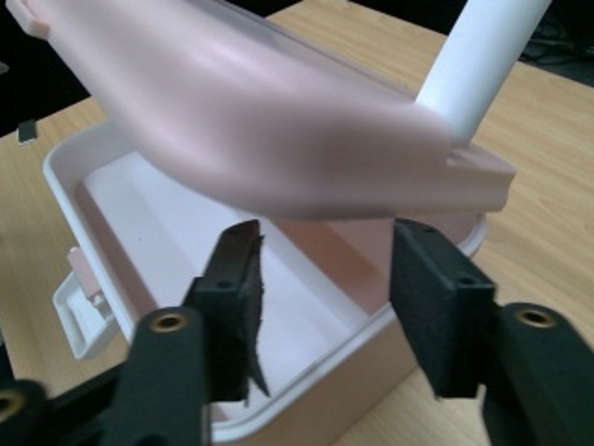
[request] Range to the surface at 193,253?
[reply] 21.5 cm
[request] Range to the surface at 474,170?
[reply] 12.5 cm
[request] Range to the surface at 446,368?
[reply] 7.3 cm
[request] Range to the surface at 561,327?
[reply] 6.4 cm
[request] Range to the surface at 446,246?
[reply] 8.5 cm
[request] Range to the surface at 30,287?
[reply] 34.6 cm
